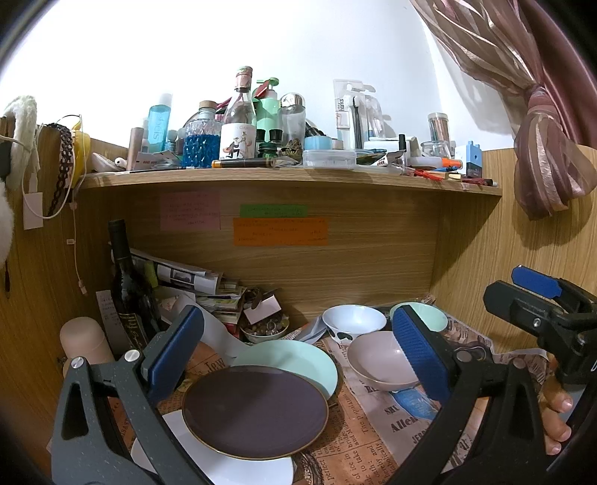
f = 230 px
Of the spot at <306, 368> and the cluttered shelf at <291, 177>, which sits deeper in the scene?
The spot at <306, 368> is further.
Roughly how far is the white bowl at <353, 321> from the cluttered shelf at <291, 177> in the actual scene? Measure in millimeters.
I get 395 mm.
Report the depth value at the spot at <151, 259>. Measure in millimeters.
That's 339 mm.
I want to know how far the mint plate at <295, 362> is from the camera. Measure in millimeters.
Close to 392 mm.
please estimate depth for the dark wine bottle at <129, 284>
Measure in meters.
About 0.260 m from the camera.
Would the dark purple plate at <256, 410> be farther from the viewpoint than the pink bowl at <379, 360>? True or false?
false
